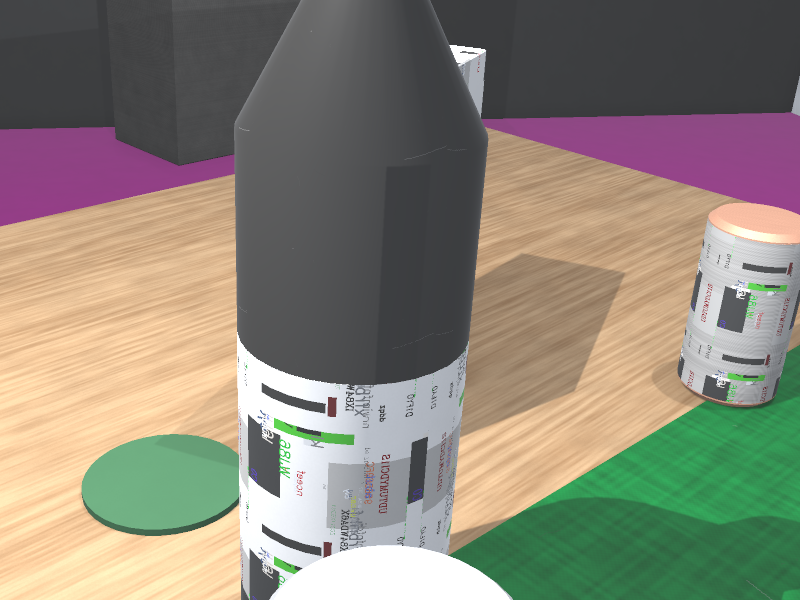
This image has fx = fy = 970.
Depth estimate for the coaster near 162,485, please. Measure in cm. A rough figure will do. 52 cm.
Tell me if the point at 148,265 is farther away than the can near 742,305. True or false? True.
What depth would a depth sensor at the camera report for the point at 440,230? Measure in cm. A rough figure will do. 32 cm.
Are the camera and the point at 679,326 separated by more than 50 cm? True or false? True.
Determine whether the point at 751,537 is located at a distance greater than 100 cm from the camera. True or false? False.
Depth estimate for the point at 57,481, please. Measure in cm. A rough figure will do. 53 cm.
